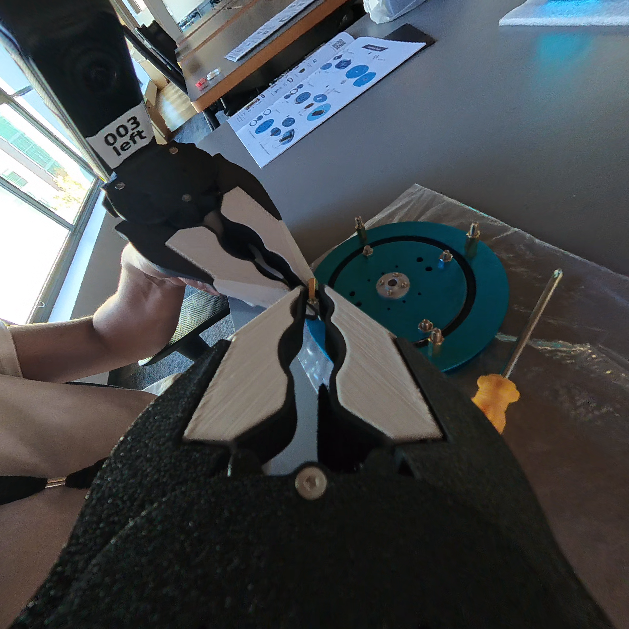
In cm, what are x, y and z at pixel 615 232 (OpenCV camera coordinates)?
(17.5, -4.8, 15.4)

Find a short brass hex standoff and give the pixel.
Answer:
(312, 288)

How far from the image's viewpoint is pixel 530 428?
0.13 m

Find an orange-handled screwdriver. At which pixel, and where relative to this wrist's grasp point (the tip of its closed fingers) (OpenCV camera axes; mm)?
(520, 343), offset (111, 31, -12)

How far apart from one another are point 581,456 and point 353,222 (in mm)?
219

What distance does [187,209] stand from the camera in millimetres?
170

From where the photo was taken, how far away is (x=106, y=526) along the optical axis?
4.9 cm

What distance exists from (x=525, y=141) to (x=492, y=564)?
0.29m

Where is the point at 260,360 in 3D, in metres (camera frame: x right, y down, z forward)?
(-0.017, 0.015, 0.086)

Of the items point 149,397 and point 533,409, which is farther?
point 149,397

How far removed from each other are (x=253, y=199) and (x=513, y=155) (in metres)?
0.21

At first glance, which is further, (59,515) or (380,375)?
(59,515)

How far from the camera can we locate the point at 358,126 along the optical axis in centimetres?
34.0

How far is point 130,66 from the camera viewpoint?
0.427ft

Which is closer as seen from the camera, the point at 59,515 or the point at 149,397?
the point at 59,515

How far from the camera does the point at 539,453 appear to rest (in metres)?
0.12

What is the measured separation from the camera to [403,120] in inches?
11.99

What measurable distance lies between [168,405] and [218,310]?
0.39 m

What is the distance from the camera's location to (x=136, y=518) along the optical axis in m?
0.05
